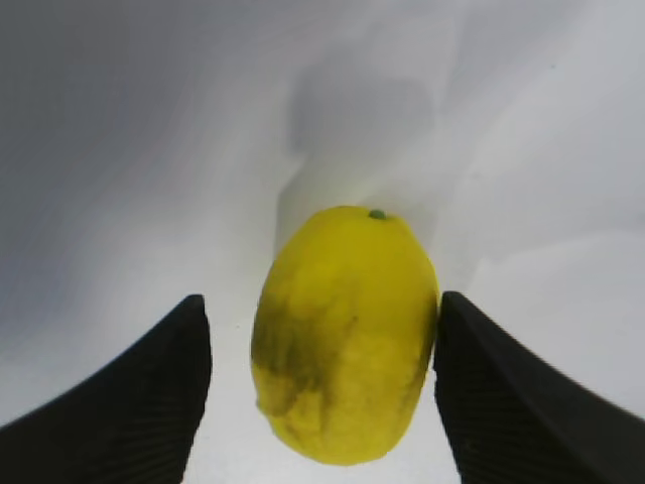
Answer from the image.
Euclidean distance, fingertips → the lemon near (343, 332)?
roughly 18 mm

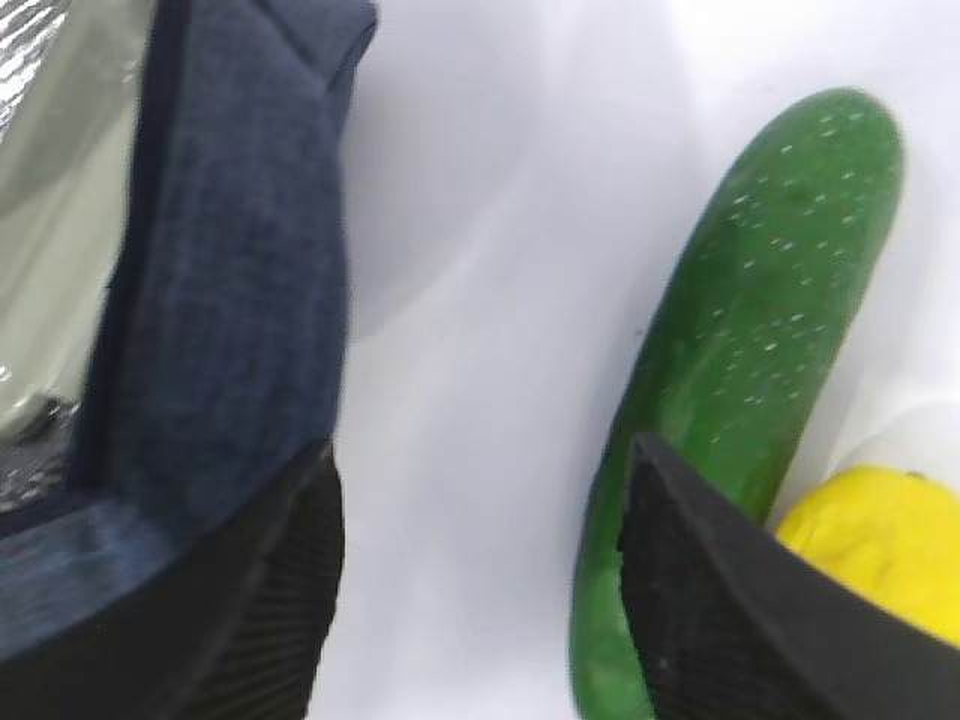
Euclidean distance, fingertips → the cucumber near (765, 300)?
roughly 87 mm

